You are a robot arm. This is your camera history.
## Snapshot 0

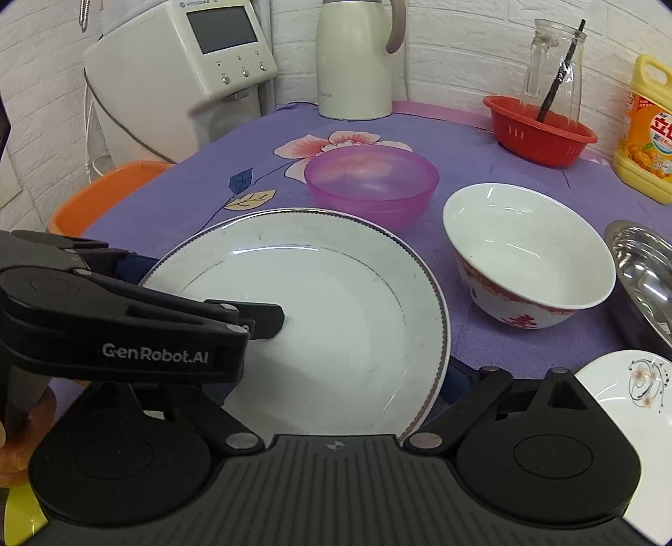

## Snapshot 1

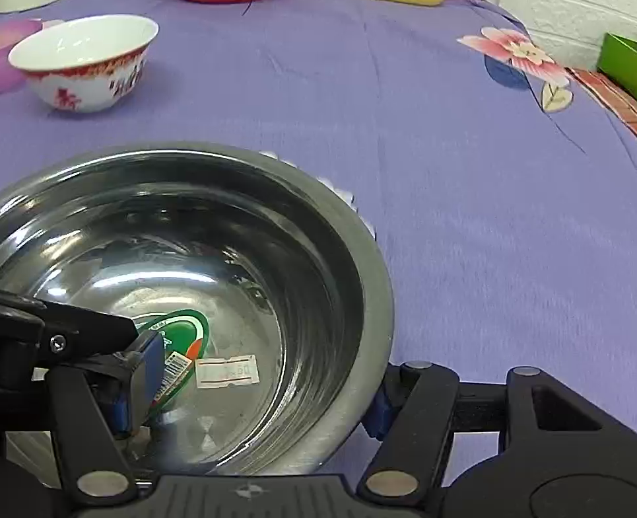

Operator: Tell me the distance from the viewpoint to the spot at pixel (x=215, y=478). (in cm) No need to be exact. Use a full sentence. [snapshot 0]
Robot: Looking through the camera, the spot at pixel (x=215, y=478) is about 4 centimeters away.
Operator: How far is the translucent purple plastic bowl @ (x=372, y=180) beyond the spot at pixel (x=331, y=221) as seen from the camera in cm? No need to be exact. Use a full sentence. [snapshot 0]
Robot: The front-to-back separation from the spot at pixel (x=331, y=221) back to the translucent purple plastic bowl @ (x=372, y=180) is 9 centimeters.
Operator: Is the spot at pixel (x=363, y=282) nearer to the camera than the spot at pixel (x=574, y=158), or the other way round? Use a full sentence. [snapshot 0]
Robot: When the spot at pixel (x=574, y=158) and the spot at pixel (x=363, y=282) are compared by distance to the camera, the closer is the spot at pixel (x=363, y=282).
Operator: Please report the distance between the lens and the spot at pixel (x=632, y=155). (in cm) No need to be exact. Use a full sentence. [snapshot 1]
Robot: Along the camera's viewing axis, the spot at pixel (x=632, y=155) is 33 centimeters out.
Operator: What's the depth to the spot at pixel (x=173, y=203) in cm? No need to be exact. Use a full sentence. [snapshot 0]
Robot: The z-distance from the camera to the spot at pixel (x=173, y=203) is 29 centimeters.
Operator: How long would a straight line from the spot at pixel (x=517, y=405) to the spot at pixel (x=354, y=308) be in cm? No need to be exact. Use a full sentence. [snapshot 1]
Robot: The direct distance between the spot at pixel (x=517, y=405) and the spot at pixel (x=354, y=308) works out to 5 centimeters.
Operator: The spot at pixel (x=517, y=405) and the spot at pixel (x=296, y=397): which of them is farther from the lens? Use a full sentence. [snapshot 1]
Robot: As for the spot at pixel (x=517, y=405) and the spot at pixel (x=296, y=397), the farther away is the spot at pixel (x=296, y=397).
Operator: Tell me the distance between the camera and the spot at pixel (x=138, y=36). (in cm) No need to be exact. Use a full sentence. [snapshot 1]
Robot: The depth at the spot at pixel (x=138, y=36) is 33 centimeters.
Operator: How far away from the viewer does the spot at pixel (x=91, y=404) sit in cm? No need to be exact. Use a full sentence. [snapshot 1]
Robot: The spot at pixel (x=91, y=404) is at a depth of 8 centimeters.
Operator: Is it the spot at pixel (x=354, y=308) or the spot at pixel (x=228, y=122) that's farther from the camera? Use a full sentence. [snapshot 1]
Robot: Of the spot at pixel (x=354, y=308) and the spot at pixel (x=228, y=122), the more remote from the camera is the spot at pixel (x=228, y=122).
